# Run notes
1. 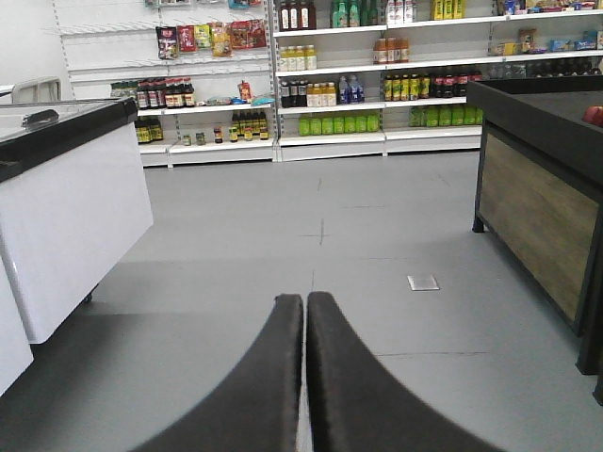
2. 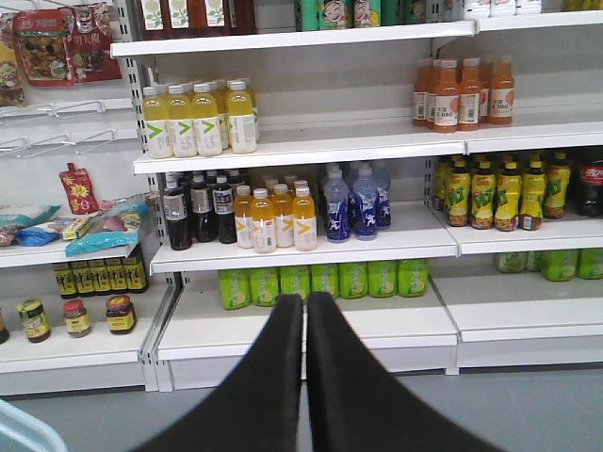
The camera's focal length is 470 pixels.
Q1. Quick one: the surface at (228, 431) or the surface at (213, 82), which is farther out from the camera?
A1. The surface at (213, 82) lies farther out.

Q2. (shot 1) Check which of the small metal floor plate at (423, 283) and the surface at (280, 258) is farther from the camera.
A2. The surface at (280, 258) is further.

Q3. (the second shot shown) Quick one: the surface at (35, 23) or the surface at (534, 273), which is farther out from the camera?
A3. My answer is the surface at (534, 273).

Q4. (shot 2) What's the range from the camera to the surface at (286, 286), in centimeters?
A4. 151 cm from the camera.

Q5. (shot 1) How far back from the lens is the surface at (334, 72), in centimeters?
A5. The depth is 398 cm.

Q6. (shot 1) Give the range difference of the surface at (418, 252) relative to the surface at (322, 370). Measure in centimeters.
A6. Roughly 215 cm.

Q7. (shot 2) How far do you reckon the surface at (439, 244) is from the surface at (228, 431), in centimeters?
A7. It comes to 136 cm.

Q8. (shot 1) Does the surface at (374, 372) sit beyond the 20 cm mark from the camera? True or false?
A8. False

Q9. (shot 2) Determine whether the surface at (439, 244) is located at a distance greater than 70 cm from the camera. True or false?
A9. True

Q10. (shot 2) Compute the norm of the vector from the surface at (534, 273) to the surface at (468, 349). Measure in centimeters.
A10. approx 44 cm

